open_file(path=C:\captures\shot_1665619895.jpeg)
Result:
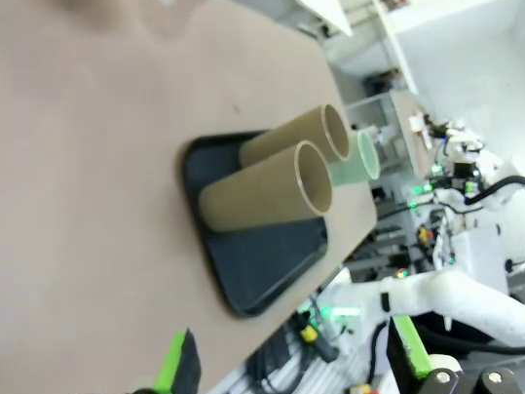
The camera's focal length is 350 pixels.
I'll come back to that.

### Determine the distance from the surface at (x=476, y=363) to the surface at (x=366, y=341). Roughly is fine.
314 centimeters

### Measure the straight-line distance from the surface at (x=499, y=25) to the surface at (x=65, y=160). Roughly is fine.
488 centimeters

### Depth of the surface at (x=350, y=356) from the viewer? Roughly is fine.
101 centimeters

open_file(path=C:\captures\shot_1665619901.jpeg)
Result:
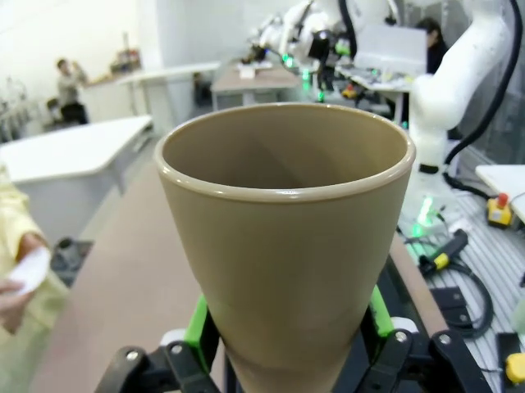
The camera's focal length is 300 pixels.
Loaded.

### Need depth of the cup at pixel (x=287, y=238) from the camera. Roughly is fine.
6 centimeters

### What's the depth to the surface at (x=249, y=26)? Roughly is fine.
400 centimeters

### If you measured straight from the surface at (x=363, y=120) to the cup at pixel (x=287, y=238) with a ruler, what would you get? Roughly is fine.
6 centimeters

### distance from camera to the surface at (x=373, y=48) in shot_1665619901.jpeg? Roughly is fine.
191 centimeters

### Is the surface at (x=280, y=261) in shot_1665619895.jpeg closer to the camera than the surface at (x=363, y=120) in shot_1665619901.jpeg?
No

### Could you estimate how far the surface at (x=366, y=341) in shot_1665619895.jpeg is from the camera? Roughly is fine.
102 centimeters

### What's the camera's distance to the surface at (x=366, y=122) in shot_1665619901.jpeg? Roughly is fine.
10 centimeters

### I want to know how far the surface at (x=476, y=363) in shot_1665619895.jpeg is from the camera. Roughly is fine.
305 centimeters

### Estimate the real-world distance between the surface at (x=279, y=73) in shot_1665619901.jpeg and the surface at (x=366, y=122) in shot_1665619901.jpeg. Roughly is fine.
236 centimeters

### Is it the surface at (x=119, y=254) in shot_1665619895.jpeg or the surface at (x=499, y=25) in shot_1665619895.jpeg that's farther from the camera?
The surface at (x=499, y=25) in shot_1665619895.jpeg

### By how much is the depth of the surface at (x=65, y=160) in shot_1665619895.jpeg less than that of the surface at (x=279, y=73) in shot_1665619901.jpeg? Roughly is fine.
192 centimeters

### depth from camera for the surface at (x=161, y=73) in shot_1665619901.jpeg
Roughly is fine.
295 centimeters

